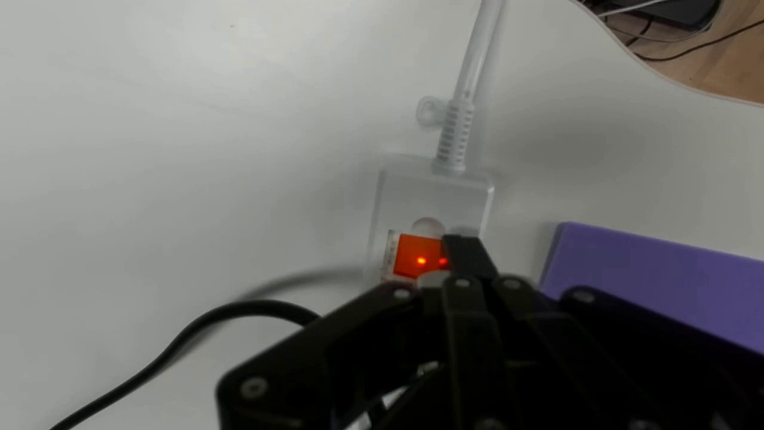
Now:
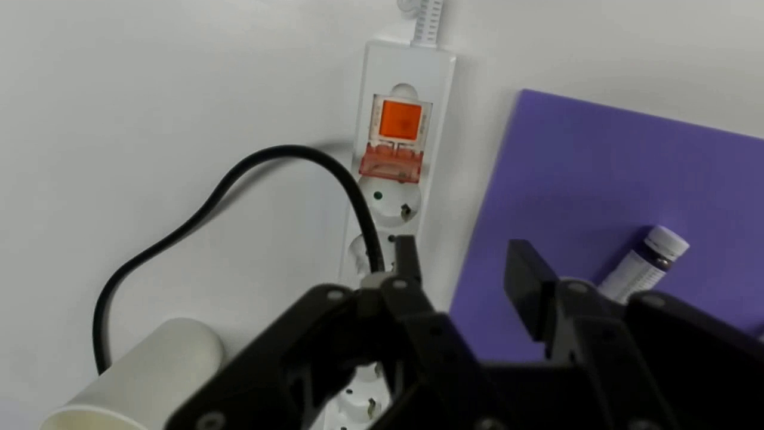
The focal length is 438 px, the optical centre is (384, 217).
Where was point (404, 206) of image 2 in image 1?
hidden
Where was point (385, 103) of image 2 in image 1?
[402, 237]
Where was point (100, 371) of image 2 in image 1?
out of view
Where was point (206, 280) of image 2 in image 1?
out of view
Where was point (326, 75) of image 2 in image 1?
[324, 192]
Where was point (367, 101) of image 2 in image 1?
[381, 233]
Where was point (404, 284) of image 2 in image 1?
on the gripper
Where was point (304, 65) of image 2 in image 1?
[297, 180]
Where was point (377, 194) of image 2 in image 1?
hidden
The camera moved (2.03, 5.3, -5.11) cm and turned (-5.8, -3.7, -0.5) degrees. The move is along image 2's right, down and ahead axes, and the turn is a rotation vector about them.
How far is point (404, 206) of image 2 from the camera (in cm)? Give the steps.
Match in image 1: hidden, so can't triangulate
Estimated depth ≈ 27.5 cm
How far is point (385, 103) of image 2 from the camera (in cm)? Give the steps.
Match in image 1: (402, 237)
Lens distortion: small
With the camera's turn undone = (402, 237) rotated by (5.8, 3.7, 0.5) degrees = (431, 193)
Parallax in y = 193 - 103 = 90 px
Pixels from centre = 193 - 217 = -24 px
Depth = (focal length · move down - pixels from centre · move ahead) / parallax = (438 · 5.3 - (-24) · (-5.11)) / 90 = (2321.4 - 122.64) / 90 = 2198.76 / 90 = 24.4 cm
